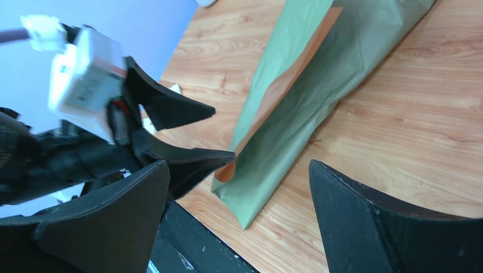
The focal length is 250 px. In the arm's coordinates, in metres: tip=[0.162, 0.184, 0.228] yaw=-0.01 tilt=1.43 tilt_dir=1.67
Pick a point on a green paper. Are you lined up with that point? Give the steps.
Green paper: pixel (375, 23)
Where the gripper would land if lowered straight down: (341, 219)
Gap right in the picture ≈ 0.108 m
Gap up in the picture ≈ 0.231 m
Picture right, in the arm's axes = (cos(yaw), sin(yaw)) = (cos(-0.01), sin(-0.01)) = (1.000, -0.010)
Picture up, in the arm's axes = (-sin(yaw), cos(yaw)) = (0.010, 1.000)
Move = gap right × picture right + gap up × picture up = 0.108 × (1.000, -0.010) + 0.231 × (0.010, 1.000) = (0.110, 0.230) m
Target = tip + move = (0.162, 0.184) + (0.110, 0.230) = (0.272, 0.414) m
Distance to move = √(0.110² + 0.230²) = 0.255 m
Lined up (within 0.02 m)? 0.255 ≥ 0.02, so no
